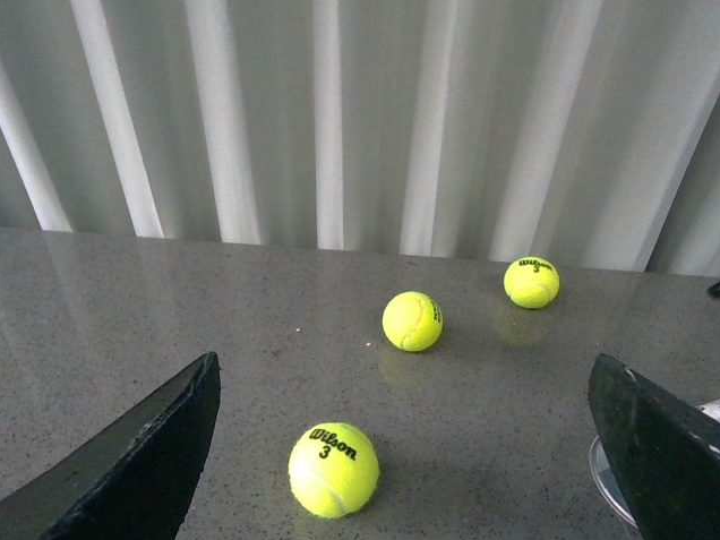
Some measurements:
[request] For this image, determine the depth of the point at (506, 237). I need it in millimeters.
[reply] 697
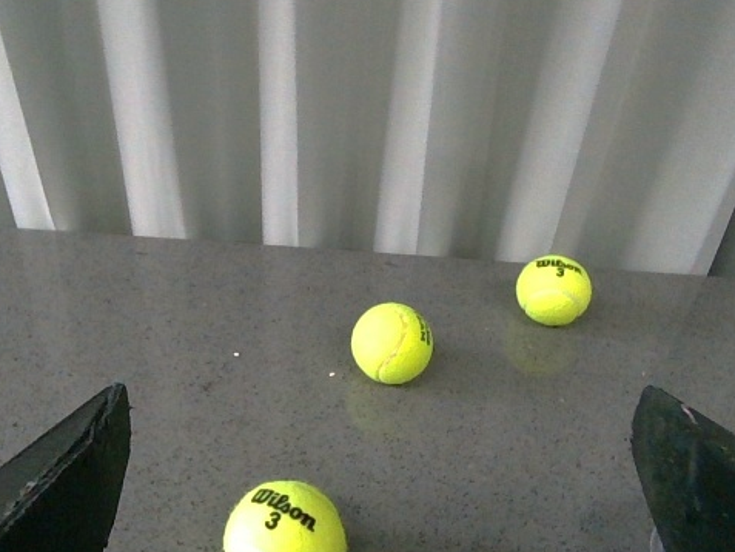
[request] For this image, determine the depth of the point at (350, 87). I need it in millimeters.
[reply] 638
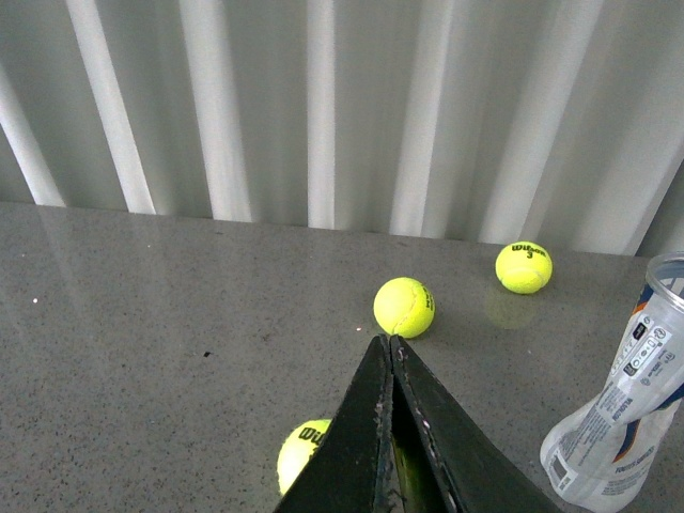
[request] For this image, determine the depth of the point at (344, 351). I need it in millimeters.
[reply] 462
